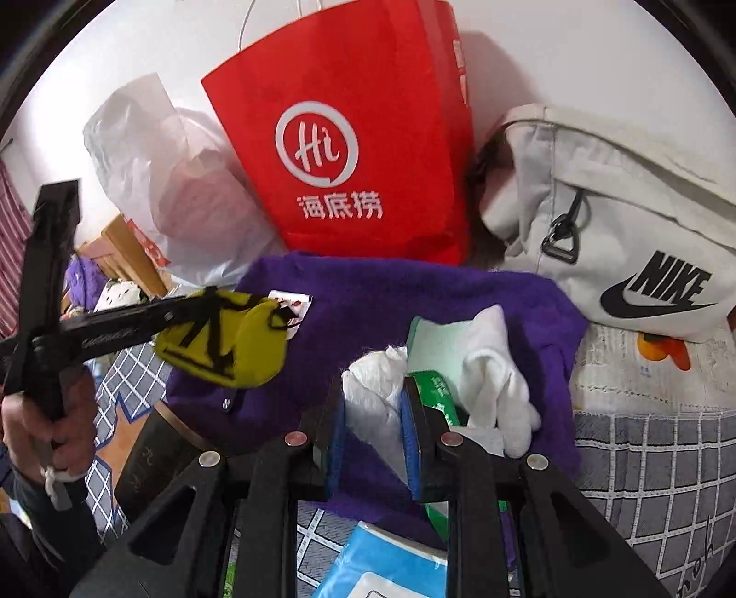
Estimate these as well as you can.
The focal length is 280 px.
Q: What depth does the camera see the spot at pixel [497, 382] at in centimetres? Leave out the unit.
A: 15.4
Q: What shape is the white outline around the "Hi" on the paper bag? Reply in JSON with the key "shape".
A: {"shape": "circle"}
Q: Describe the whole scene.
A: Black gripper jaws with blue pads hold a bunched white item over a purple cloth on a grey checked cover. A white plastic bag, a red paper bag and an off-white Nike bag stand against the wall behind. On the left, a hand holds another black gripper device next to a yellow item with black markings.
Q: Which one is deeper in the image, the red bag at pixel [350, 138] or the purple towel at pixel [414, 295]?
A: purple towel
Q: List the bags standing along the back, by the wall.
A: white plastic bag, red paper bag, off-white Nike bag
